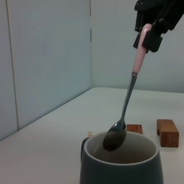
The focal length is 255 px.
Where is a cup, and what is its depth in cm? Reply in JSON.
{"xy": [121, 165], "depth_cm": 23.7}
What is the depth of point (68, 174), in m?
0.39
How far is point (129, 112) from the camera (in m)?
0.64
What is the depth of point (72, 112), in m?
0.66
